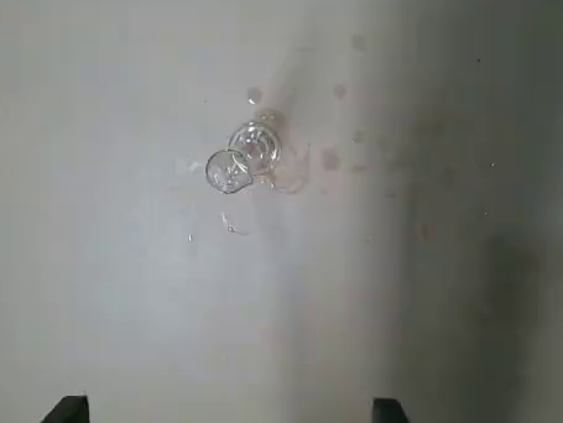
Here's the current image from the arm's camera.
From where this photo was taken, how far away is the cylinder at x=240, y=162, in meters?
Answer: 0.560 m
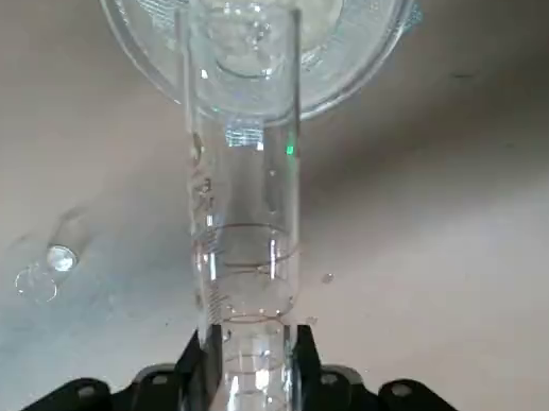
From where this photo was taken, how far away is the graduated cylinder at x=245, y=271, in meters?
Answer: 0.132 m
